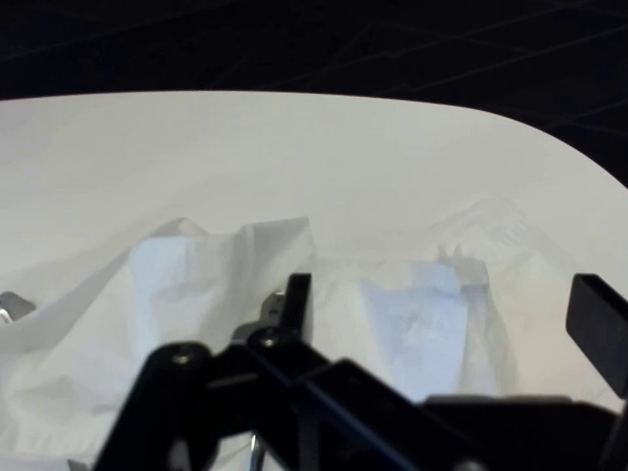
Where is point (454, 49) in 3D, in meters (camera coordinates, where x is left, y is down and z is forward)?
(-0.362, -0.478, 1.210)

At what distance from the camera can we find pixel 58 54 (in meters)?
1.151

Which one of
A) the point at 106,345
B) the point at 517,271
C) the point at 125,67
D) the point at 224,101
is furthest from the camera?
the point at 125,67

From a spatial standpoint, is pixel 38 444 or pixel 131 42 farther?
pixel 131 42

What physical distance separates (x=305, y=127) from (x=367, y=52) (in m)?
1.016

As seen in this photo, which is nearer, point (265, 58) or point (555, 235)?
point (555, 235)

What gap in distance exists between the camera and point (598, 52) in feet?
3.995

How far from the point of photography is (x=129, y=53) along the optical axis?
3.820ft

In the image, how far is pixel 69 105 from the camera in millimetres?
277

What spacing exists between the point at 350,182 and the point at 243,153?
0.062m

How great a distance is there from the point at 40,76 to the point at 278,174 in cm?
109.6

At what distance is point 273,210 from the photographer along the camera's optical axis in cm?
26.2

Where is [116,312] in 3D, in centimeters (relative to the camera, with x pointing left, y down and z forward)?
(8.4, 3.3, 21.4)

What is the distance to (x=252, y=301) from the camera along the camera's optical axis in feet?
0.777

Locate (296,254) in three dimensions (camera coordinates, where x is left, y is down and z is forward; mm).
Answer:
(9, 10, 250)

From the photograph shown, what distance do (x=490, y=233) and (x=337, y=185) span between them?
89 mm

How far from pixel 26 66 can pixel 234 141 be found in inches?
43.49

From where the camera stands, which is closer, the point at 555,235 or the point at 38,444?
the point at 38,444

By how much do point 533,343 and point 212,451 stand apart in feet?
0.625

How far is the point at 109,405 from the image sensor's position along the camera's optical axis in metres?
0.210

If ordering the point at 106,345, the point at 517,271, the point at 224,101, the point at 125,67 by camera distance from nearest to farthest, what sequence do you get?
1. the point at 106,345
2. the point at 517,271
3. the point at 224,101
4. the point at 125,67

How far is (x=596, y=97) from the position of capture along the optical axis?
1.173m

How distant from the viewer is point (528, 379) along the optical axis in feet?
0.778
